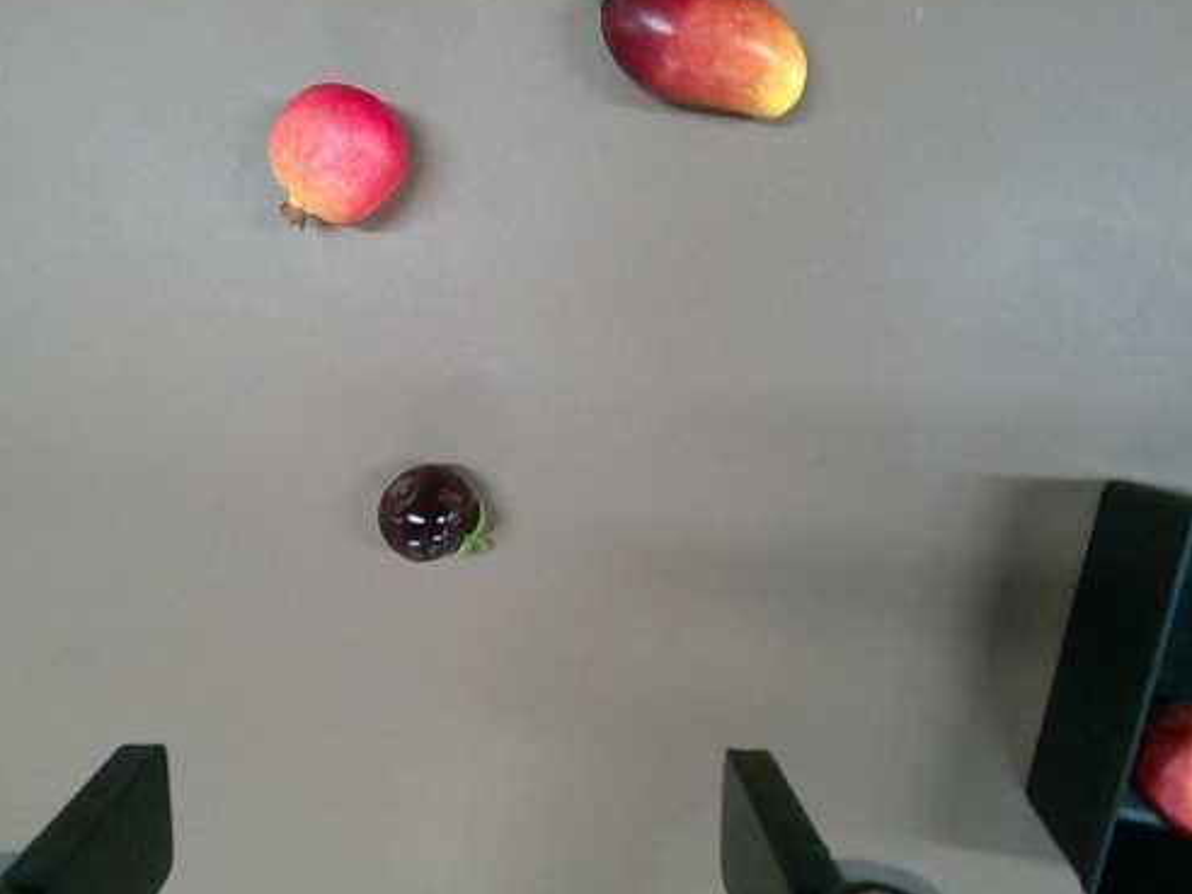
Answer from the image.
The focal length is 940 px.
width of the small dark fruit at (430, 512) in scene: 0.064 metres
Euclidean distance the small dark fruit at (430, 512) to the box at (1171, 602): 0.404 metres
